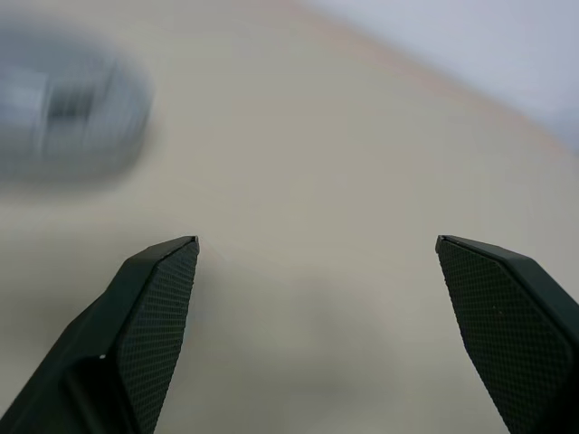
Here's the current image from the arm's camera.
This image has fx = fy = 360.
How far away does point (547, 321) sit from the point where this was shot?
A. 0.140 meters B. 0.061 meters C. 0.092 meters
B

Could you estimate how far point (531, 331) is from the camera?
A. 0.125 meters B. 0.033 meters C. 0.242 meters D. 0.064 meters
D

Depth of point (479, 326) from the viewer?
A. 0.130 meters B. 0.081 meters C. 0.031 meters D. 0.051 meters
B

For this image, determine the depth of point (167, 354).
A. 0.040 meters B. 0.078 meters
B

